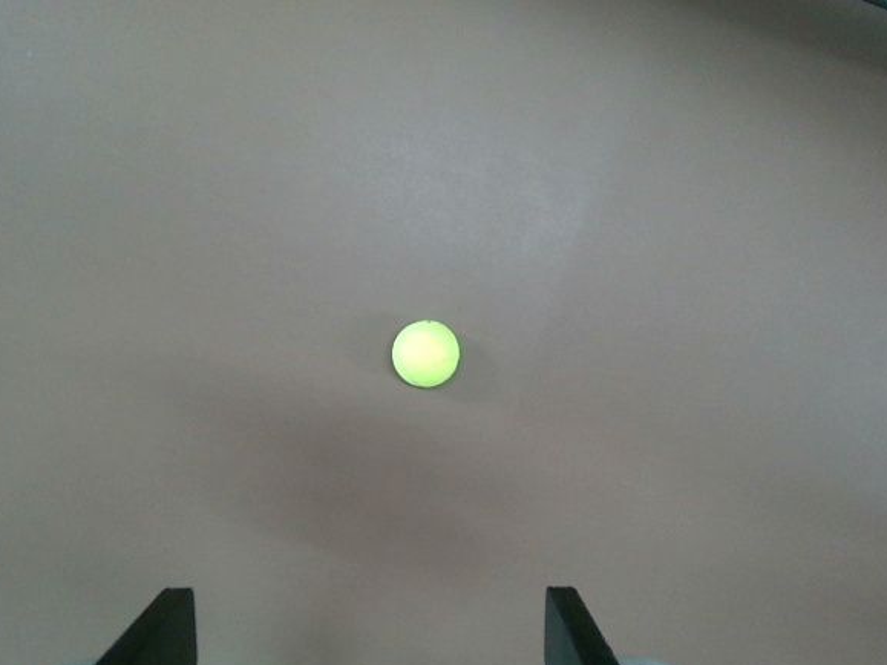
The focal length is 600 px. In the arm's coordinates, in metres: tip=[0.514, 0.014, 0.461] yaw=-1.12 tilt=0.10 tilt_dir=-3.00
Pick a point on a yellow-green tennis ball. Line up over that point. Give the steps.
Yellow-green tennis ball: at (425, 348)
Spot straight below the gripper: (413, 361)
Offset right in the image ≈ 0.011 m
Offset up in the image ≈ 0.012 m
Image right, in the arm's axes = (cos(yaw), sin(yaw)) = (cos(-1.12), sin(-1.12)) = (0.436, -0.900)
Image up, in the arm's axes = (-sin(yaw), cos(yaw)) = (0.900, 0.436)
Move = offset right × image right + offset up × image up = 0.011 × (0.436, -0.900) + 0.012 × (0.900, 0.436) = (0.016, -0.005) m
New position = tip + move = (0.514, 0.014) + (0.016, -0.005) = (0.530, 0.009) m
Length of the move = √(0.016² + (-0.005)²) = 0.017 m
Lined up to begin with (within 0.02 m)? 0.017 < 0.02, so yes
